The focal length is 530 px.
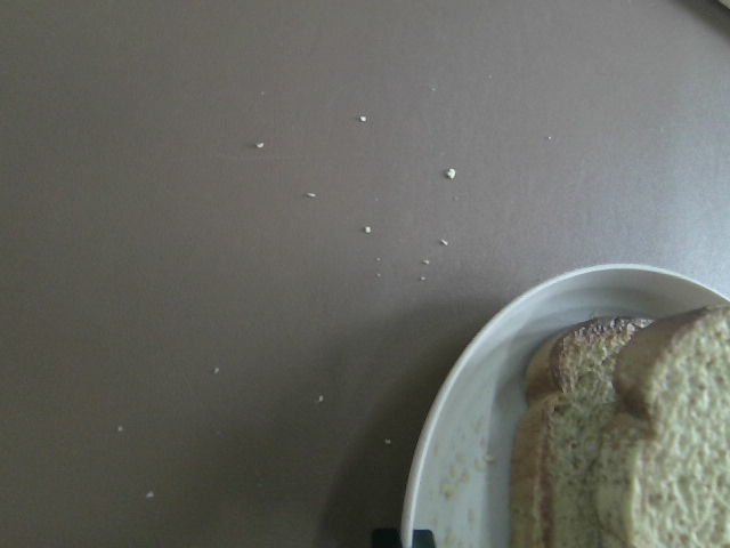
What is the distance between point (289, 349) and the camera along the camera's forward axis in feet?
0.57

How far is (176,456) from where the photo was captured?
15.8cm

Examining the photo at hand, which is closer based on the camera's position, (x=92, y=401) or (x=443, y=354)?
(x=92, y=401)

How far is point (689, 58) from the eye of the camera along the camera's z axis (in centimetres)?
27.5

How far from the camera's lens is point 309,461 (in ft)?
0.56

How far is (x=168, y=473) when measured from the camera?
156 millimetres

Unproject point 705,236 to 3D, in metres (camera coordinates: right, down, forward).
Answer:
(0.160, -0.019, 0.250)

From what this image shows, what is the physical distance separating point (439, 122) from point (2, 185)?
0.505ft

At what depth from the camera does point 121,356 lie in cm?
15.9

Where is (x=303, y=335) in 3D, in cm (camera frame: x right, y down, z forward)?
(-2.1, 1.9, 17.8)

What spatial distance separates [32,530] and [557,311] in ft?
0.58

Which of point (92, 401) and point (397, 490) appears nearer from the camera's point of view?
point (92, 401)

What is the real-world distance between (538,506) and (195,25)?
0.20 metres

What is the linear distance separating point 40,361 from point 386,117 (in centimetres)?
14.4

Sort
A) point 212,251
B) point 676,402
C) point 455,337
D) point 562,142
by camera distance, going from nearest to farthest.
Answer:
1. point 676,402
2. point 212,251
3. point 455,337
4. point 562,142

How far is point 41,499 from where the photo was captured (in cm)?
14.5

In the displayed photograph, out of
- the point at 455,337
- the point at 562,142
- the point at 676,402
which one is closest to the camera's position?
the point at 676,402

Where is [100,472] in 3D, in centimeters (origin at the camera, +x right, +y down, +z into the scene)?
(-7.5, 5.5, 15.1)

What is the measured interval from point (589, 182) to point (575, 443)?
0.12 meters

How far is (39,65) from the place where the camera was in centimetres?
17.0

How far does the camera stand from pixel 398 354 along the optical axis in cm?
18.7

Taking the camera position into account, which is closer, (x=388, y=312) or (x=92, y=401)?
(x=92, y=401)

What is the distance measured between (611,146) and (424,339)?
13.3 centimetres
